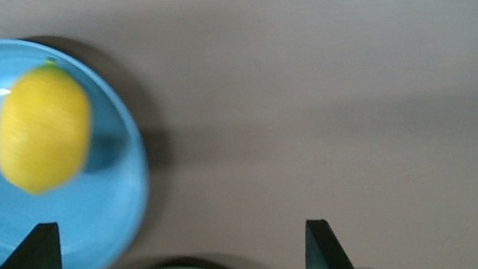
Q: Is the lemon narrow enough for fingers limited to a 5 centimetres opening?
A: no
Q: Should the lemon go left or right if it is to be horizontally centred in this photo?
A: right
